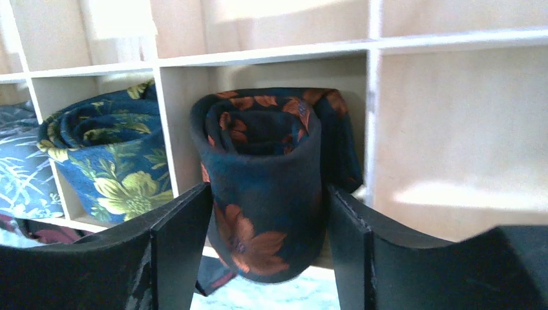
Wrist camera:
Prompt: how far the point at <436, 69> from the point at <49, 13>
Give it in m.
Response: 0.252 metres

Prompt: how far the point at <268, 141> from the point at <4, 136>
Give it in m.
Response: 0.194 metres

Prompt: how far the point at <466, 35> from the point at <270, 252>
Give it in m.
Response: 0.112 metres

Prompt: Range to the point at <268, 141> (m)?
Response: 0.146 metres

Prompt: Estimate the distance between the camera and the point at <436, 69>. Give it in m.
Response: 0.143 metres

